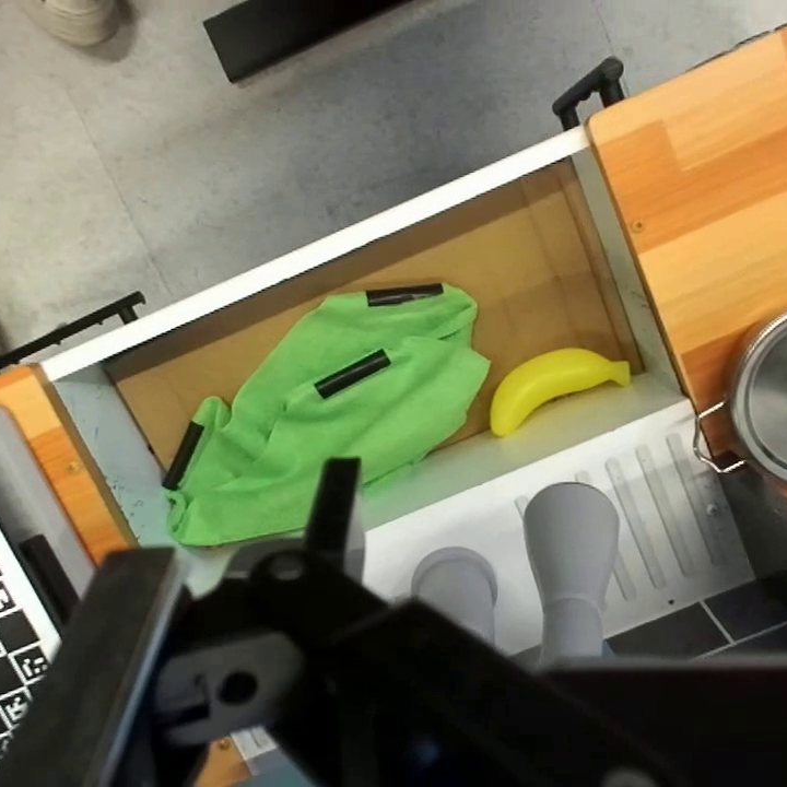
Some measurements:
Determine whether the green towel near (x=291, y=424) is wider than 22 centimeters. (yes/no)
No.
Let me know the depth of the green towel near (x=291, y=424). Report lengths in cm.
The depth is 52.4 centimeters.
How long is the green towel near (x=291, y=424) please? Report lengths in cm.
Best guess, 24.8 centimeters.
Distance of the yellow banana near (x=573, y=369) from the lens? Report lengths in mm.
The depth is 511 millimeters.
